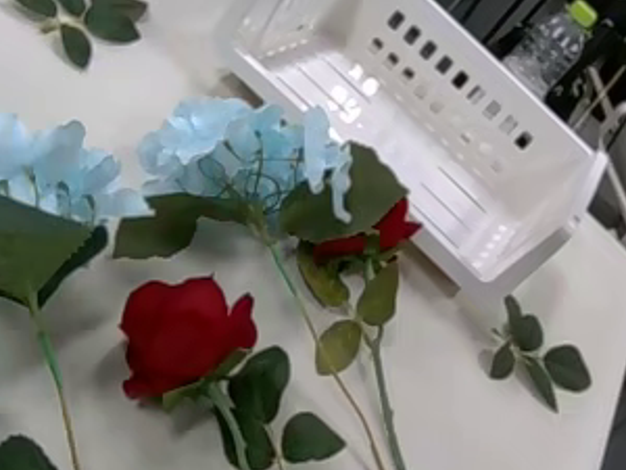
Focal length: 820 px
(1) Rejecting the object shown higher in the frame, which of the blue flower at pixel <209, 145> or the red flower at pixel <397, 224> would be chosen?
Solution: The red flower.
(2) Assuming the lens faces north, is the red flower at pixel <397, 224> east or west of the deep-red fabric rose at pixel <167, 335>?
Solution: East.
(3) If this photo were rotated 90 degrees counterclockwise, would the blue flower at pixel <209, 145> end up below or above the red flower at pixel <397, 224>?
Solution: Below.
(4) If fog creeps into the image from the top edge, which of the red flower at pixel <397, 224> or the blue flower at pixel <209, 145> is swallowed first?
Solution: The blue flower.
